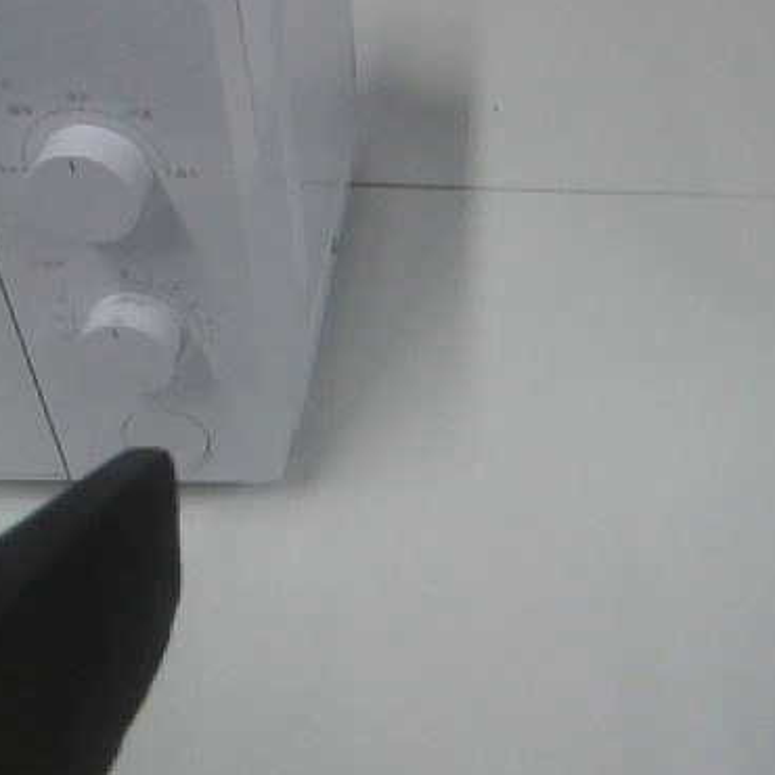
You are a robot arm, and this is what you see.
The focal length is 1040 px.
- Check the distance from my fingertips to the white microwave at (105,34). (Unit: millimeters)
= 266
